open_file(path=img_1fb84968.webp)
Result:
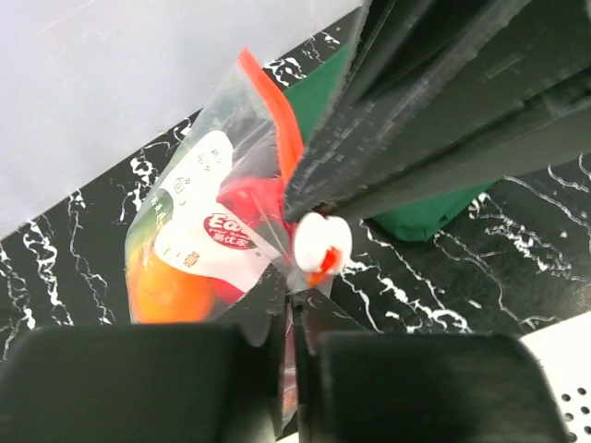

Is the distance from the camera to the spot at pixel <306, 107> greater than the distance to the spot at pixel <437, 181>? yes
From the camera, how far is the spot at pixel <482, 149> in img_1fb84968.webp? about 3 in
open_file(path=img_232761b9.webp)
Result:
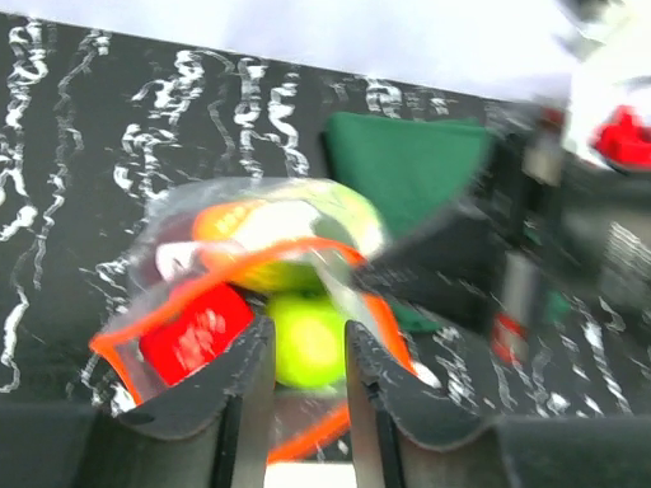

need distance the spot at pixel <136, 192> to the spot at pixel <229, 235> about 8 in
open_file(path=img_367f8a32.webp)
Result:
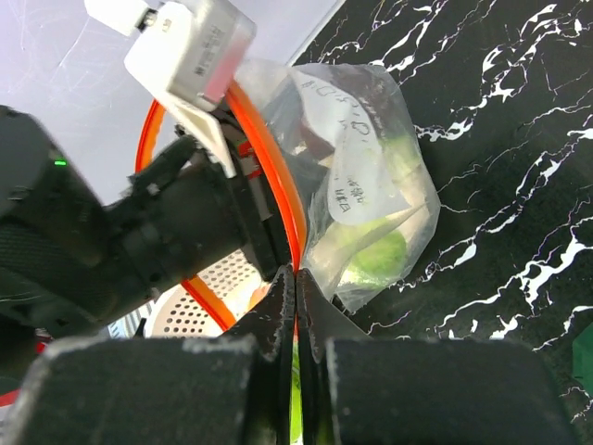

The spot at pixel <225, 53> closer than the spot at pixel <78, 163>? yes
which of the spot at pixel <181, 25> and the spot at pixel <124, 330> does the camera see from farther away the spot at pixel <124, 330>
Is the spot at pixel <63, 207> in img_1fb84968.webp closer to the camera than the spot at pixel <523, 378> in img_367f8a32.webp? no
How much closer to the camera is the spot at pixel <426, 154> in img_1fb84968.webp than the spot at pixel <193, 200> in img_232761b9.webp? 16 in
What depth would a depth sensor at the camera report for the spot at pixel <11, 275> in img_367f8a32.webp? about 5 in
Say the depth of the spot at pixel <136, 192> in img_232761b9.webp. about 18 in
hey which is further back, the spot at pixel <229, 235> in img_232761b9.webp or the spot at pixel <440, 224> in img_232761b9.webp the spot at pixel <229, 235> in img_232761b9.webp
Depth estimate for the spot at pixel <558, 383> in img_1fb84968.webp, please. about 10 in
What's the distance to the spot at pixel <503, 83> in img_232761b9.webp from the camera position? about 27 in
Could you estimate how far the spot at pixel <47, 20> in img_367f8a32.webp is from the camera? about 15 in
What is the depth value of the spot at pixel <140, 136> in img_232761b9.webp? about 20 in
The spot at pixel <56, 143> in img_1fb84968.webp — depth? about 17 in
